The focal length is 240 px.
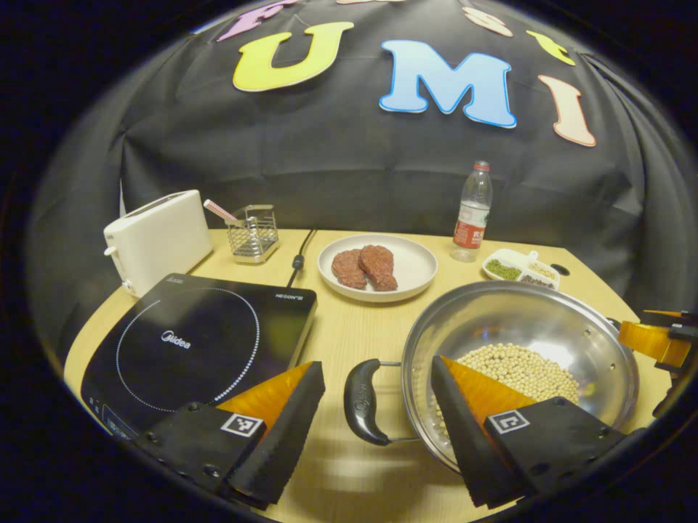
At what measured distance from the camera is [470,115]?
40.6 cm

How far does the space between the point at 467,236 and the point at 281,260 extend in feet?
1.282

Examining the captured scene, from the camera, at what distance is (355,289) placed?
0.336m

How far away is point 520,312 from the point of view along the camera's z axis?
0.237 metres

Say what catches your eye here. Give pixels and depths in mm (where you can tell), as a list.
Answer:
- white toaster (157, 240)
- pot (525, 349): 213 mm
- induction cooktop (198, 341): 203 mm
- wire holder (254, 232)

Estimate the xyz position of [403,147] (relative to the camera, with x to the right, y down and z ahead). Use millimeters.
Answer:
(125, -312, 485)

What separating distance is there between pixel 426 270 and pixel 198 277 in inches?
15.50

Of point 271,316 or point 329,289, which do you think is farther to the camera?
point 329,289

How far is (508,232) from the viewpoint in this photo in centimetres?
52.7

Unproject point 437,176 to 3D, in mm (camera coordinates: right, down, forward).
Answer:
(213, -240, 508)

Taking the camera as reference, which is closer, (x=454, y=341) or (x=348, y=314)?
(x=454, y=341)

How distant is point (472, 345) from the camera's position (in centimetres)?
23.4

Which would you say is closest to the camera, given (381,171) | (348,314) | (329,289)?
(348,314)

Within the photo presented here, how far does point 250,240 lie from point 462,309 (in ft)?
1.366

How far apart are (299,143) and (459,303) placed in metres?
0.535

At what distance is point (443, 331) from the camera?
22.2 cm

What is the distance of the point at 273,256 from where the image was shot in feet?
1.635

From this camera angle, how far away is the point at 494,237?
0.542 m
